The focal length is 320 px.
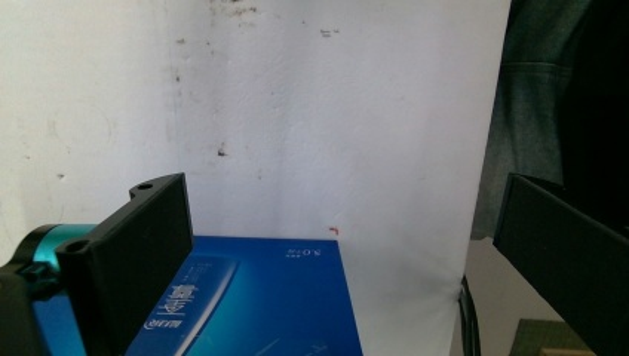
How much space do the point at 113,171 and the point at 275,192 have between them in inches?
6.08

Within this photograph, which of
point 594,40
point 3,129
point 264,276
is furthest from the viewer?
point 594,40

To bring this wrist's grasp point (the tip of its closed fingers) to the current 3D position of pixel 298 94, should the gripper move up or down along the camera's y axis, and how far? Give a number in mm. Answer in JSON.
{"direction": "up", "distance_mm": 84}

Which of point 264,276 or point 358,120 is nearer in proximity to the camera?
point 264,276

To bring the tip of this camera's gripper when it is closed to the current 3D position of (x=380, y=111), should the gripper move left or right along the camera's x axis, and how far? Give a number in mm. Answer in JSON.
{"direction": "right", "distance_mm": 52}

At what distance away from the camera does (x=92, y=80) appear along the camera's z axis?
0.928ft

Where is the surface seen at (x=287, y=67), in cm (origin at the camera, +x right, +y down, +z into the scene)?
(-2.5, -9.9, 28.8)

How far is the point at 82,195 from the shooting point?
30.9 cm

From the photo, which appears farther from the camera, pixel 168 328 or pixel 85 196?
pixel 85 196

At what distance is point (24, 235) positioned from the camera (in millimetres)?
316

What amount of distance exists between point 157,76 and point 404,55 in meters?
0.221

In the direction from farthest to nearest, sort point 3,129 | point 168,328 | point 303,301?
point 3,129, point 303,301, point 168,328

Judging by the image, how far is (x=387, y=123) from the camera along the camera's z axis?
305 millimetres

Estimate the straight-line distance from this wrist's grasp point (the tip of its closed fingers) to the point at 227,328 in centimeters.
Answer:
14.1

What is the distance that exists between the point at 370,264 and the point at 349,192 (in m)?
0.085

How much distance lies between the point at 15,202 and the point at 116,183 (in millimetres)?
99

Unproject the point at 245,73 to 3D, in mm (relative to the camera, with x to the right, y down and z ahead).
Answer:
(-62, -94, 287)

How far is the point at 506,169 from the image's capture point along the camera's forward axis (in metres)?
0.384

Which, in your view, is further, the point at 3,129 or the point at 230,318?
the point at 3,129

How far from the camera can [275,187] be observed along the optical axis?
0.316m

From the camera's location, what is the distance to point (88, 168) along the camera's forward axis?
0.303 metres

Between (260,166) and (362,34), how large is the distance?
152mm

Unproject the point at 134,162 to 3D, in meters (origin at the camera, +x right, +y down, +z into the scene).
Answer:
(-0.171, -0.015, 0.303)

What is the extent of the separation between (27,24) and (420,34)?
337 millimetres

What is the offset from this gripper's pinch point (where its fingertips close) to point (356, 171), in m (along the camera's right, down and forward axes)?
(0.032, -0.014, 0.202)

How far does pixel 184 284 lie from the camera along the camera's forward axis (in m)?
0.246

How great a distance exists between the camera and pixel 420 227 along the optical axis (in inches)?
13.18
